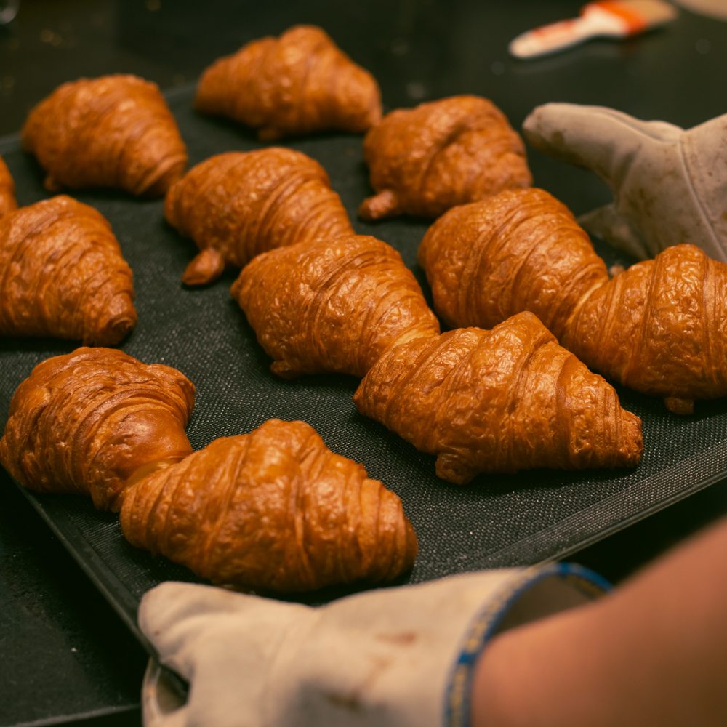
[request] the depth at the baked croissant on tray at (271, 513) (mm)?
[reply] The range from the camera to the baked croissant on tray at (271, 513) is 587 mm.
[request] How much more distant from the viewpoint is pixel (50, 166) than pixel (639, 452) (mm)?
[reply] The distance from the camera to pixel (50, 166) exceeds that to pixel (639, 452) by 214 mm.
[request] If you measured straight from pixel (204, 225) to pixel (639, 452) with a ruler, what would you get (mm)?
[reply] The distance separating pixel (204, 225) and pixel (639, 452) is roughly 301 mm.
